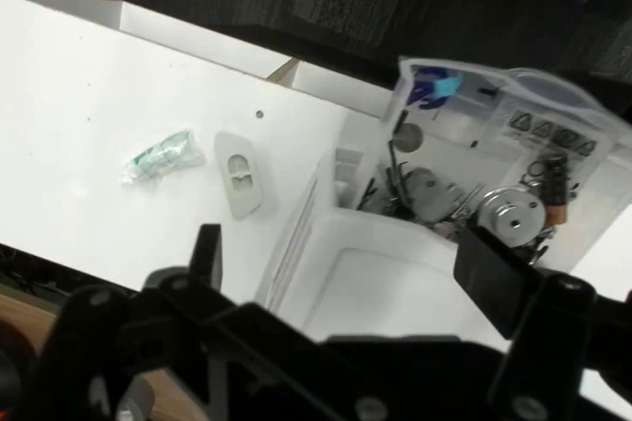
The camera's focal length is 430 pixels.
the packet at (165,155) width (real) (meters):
0.037
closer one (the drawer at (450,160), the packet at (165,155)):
drawer
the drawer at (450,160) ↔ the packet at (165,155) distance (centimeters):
27.6
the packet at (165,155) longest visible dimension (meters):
0.082
